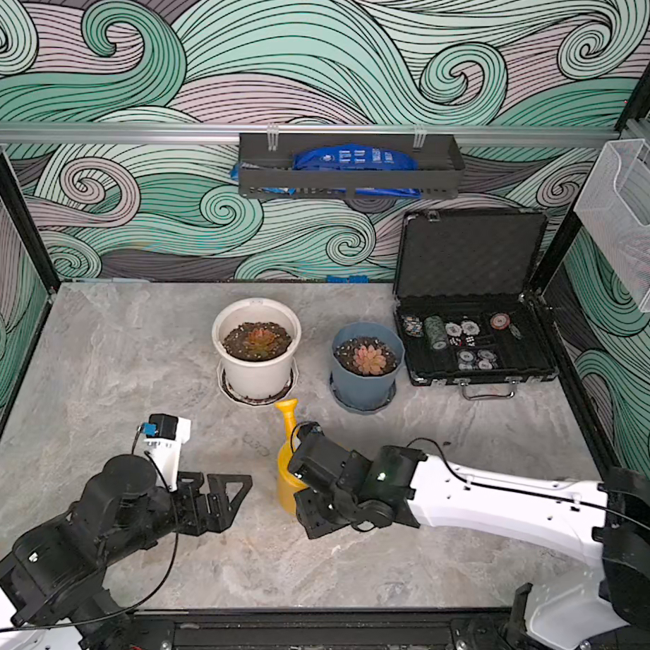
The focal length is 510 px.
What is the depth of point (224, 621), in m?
0.777
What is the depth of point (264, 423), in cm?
99.4
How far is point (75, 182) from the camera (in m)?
1.068
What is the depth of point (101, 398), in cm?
103.0
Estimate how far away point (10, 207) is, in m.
1.073
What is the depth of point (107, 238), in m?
1.182
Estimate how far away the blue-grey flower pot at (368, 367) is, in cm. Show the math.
Physical span ≈ 17.5 cm
Edge pixels: (368, 322), (368, 412)
Apparent span = 412 − 322 = 90 px
Depth = focal length × physical span ÷ apparent span = 510 × 17.5 ÷ 90 = 99.2 cm
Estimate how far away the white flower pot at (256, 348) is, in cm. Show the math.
Physical span ≈ 19.5 cm
Edge pixels: (256, 298), (256, 397)
Apparent span = 397 − 298 = 99 px
Depth = focal length × physical span ÷ apparent span = 510 × 19.5 ÷ 99 = 100.5 cm
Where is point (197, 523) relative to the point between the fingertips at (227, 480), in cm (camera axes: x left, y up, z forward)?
2.5, -1.8, -10.4
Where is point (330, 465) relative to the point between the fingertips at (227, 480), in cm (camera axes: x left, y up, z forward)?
-13.2, 5.1, -10.7
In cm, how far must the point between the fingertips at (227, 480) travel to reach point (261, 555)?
20.5
